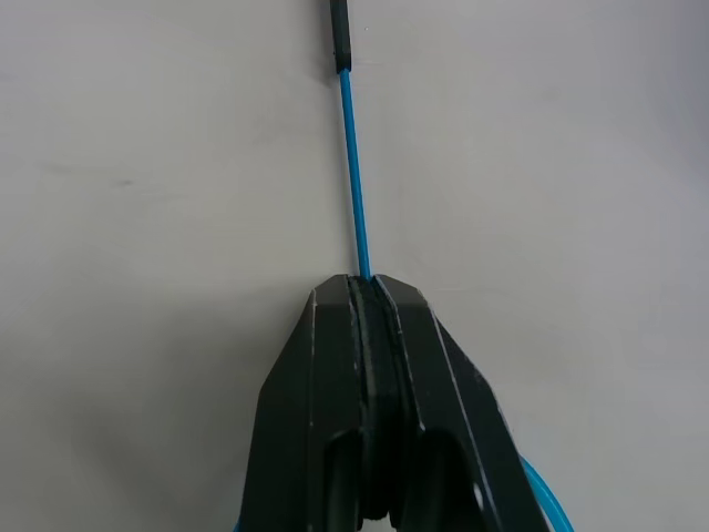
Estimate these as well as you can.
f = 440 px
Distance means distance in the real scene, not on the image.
Q: The spot at pixel [373, 261] to the spot at pixel [497, 278], how far? No need to be exact. Say it as you would aloud.
A: thirty-four millimetres
Q: Is the spot at pixel [435, 215] more remote from the camera than the spot at pixel [414, 344]?
A: yes
Q: Estimate the camera's range to the spot at pixel [553, 98]. No need to be exact. Say it as you would aloud.
A: one hundred eighteen millimetres
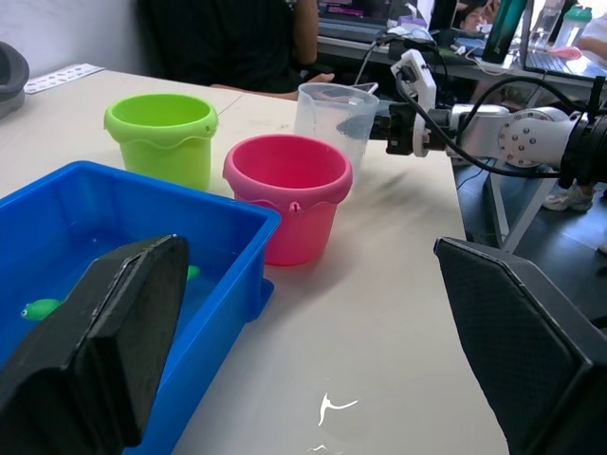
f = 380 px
Q: The spot at pixel [236, 409] to the spot at pixel [184, 418], how far? No need to be exact. Say it as you would aloud.
A: thirty-five millimetres
Q: Is the spot at pixel [52, 88] more remote from the camera than the spot at pixel [433, 203]?
A: yes
Q: Estimate the camera's range to the spot at pixel [236, 409]. No need to be exact. Say it as you would aloud.
A: two hundred forty-seven millimetres
